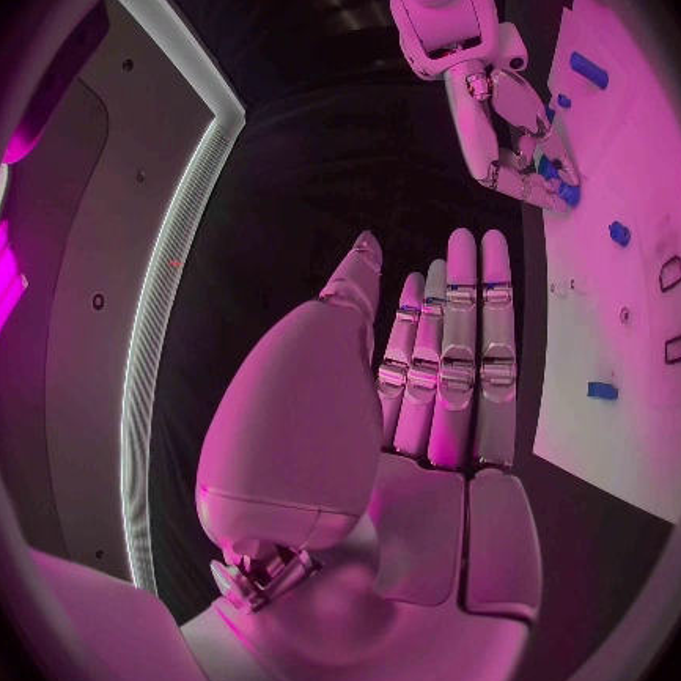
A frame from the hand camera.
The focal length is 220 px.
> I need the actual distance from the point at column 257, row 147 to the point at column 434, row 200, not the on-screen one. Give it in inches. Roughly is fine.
About 43 in
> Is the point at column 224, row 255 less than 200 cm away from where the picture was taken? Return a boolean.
True
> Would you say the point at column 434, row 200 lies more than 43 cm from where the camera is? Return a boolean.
True
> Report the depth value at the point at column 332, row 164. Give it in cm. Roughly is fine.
About 77 cm
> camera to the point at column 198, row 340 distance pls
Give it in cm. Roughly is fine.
About 96 cm
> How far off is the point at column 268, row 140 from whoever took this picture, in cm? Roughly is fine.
About 100 cm
